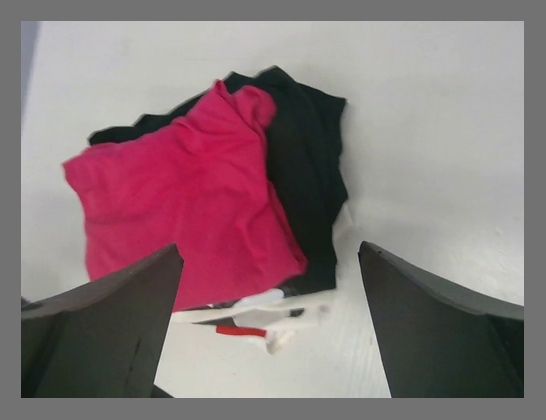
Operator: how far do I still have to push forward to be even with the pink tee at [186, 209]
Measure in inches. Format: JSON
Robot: {"answer_in": 4.1}
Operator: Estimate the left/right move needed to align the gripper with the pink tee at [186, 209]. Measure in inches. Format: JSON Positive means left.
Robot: {"left_in": 3.2}
